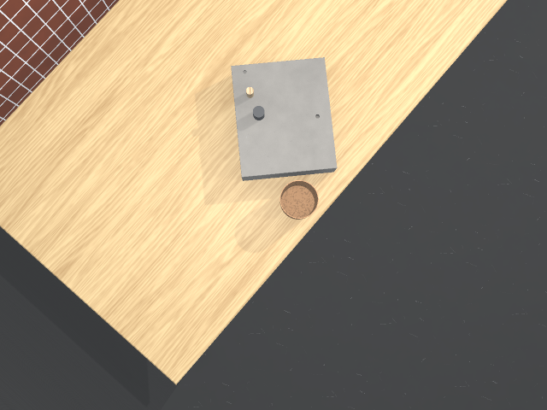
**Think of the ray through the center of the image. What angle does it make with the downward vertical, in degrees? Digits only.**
6

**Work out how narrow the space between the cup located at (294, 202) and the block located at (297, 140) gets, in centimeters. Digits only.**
1.5

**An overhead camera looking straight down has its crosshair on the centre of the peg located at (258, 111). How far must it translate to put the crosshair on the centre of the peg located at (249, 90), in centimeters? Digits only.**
3.7

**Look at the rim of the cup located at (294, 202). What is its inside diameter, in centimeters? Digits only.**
5.9

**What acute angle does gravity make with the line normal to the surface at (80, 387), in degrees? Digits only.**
90

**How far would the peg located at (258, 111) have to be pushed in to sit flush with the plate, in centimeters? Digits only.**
1.9

